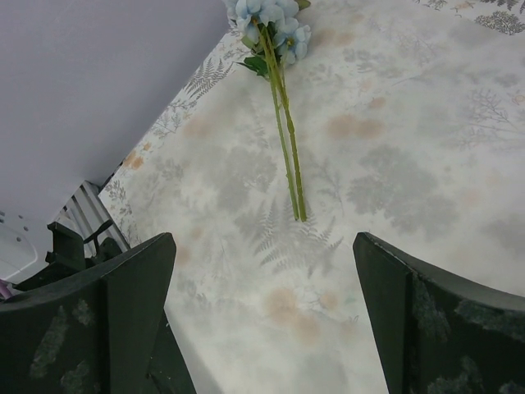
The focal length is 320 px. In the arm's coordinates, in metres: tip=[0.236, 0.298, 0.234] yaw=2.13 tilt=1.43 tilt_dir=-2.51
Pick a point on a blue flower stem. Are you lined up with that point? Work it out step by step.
Blue flower stem: pixel (274, 82)
Spot straight below the gripper: (375, 319)
Gap right in the picture ≈ -0.082 m
Gap up in the picture ≈ 0.356 m
Picture right, in the arm's axes = (cos(yaw), sin(yaw)) = (cos(2.13), sin(2.13)) = (-0.531, 0.848)
Picture up, in the arm's axes = (-sin(yaw), cos(yaw)) = (-0.848, -0.531)
Move = gap right * picture right + gap up * picture up = -0.082 * (-0.531, 0.848) + 0.356 * (-0.848, -0.531) = (-0.258, -0.259) m
Goal = tip + move = (0.236, 0.298) + (-0.258, -0.259) = (-0.022, 0.039) m
Length of the move = sqrt((-0.258)^2 + (-0.259)^2) = 0.366 m
Lined up (within 0.02 m)? 0.366 >= 0.02, so no
